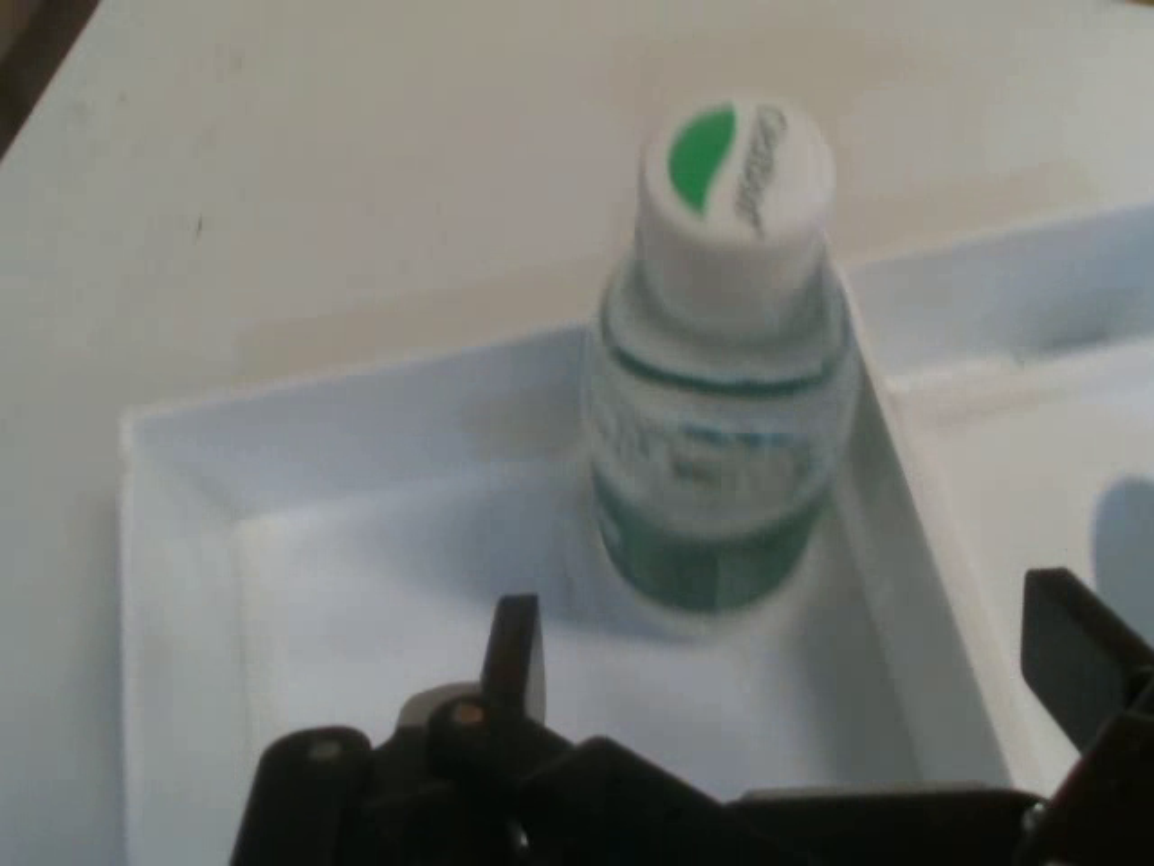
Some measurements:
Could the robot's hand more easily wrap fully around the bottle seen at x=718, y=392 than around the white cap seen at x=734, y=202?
no
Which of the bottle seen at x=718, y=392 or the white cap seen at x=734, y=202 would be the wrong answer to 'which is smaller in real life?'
the bottle
